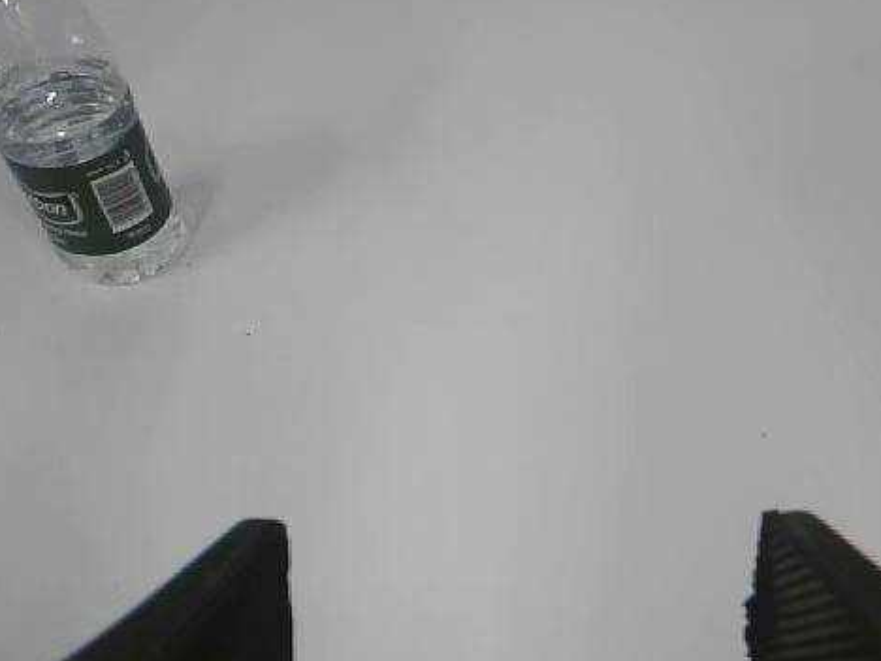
the bottle at (87, 153) vertical offset from gripper line, end-effector frame:
Up: 0.004m
the bottle at (87, 153) sideways correction:
Left: 0.174m
fingertip plane to the bottle at (87, 153):
0.290m
